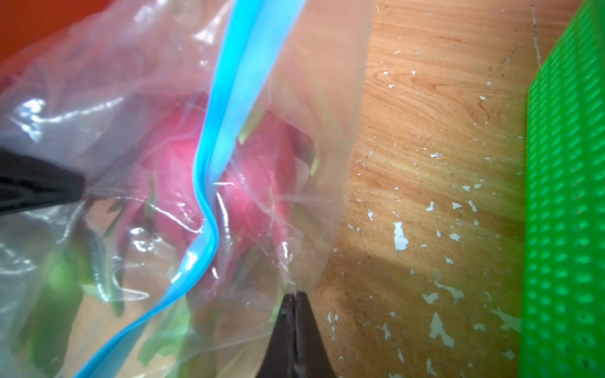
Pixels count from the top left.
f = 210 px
viewer distance to the surface at 506,167 (centimetres): 17
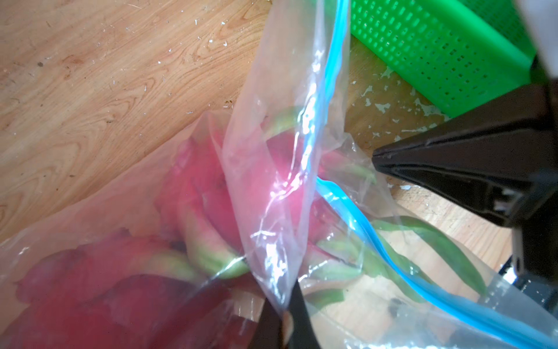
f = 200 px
viewer distance to the surface at 291,271 (centimetres): 9
